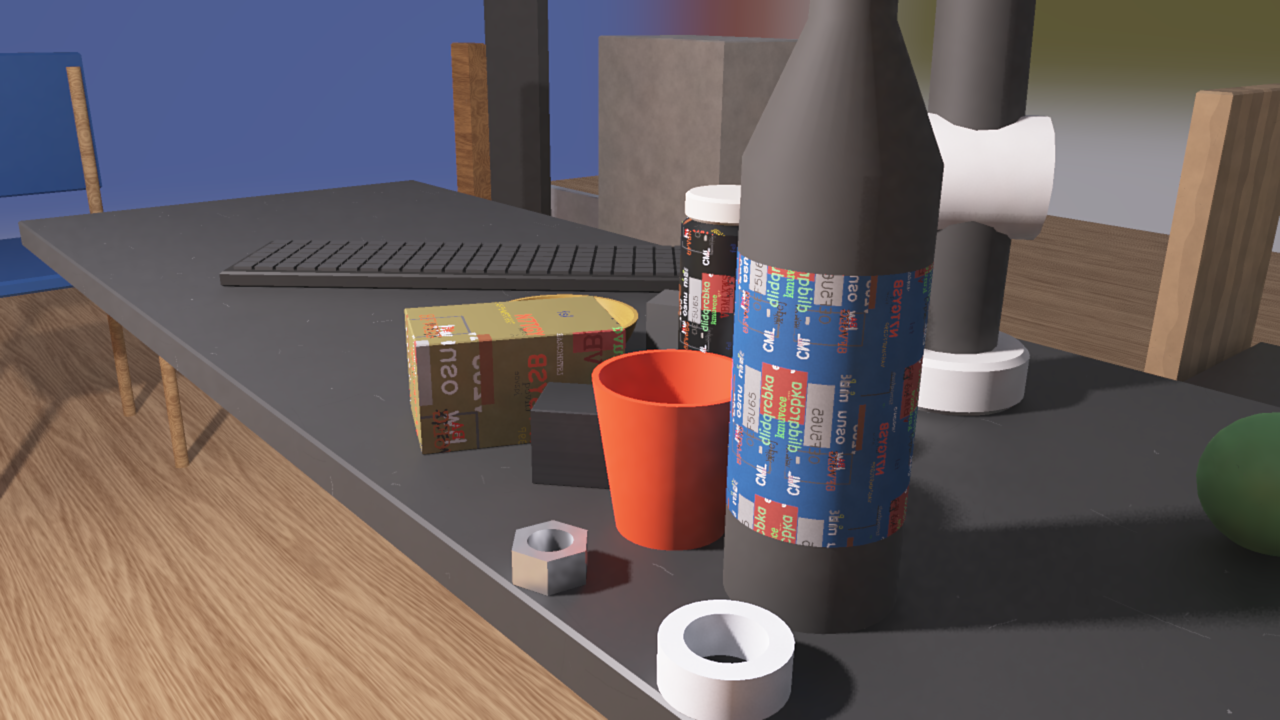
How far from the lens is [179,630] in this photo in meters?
1.624

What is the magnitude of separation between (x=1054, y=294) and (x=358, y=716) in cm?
301.6

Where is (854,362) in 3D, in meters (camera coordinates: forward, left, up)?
(0.373, -0.079, -0.001)

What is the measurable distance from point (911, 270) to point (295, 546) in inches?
67.96

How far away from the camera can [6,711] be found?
1433 mm

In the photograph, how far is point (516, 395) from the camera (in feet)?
1.885

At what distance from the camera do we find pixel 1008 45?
59.5 centimetres

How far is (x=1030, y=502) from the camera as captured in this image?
52.5cm

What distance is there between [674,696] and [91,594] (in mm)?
1676

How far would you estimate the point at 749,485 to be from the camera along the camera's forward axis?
407 millimetres

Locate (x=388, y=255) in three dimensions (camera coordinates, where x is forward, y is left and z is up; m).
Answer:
(0.954, 0.238, 0.099)

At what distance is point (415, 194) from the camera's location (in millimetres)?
1363

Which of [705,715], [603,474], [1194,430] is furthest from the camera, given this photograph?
[1194,430]

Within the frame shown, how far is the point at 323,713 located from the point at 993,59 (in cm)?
126.8

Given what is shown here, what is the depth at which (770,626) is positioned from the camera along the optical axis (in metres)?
0.382

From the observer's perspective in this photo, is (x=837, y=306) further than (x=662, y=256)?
No

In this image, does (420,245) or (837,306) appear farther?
(420,245)
